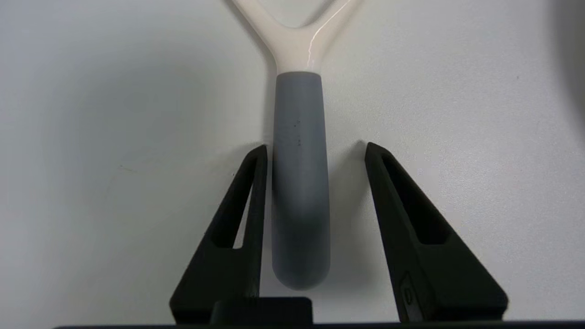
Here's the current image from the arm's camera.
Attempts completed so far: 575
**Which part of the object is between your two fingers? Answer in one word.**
Handle

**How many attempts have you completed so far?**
I have completed 575 attempts so far.

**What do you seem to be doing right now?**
I seem to be grasping or releasing a grey-handled utensil.

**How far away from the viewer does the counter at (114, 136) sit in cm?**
The depth is 13.3 centimeters.

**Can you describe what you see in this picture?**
A utensil with a grey handle and a cream, Y-shaped upper part lies on a white surface, with the two black fingers of my gripper on either side of its handle.

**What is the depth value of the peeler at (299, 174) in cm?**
11.9 centimeters.

